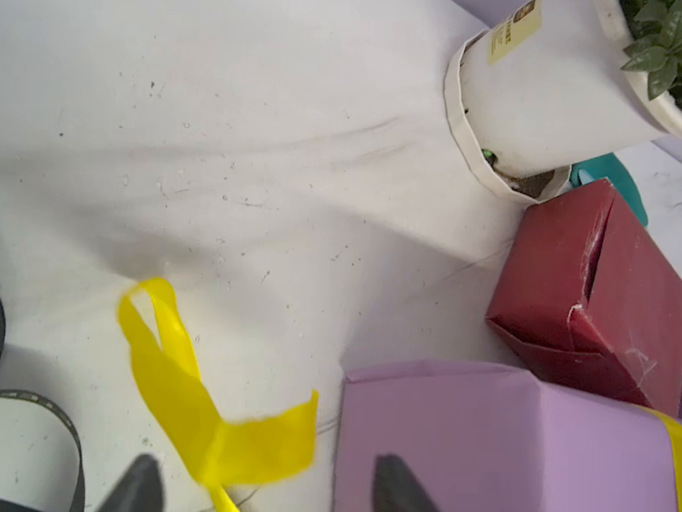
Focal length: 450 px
Q: Rotate the picture so its right edge becomes the top. Is the white flowerpot at x=547, y=103 now below or above the yellow bow at x=252, y=453?
A: Above
Q: Splitting the image down the middle and listing items per half, on which half's list, right or left, does the white flowerpot at x=547, y=103 appear?
A: Right
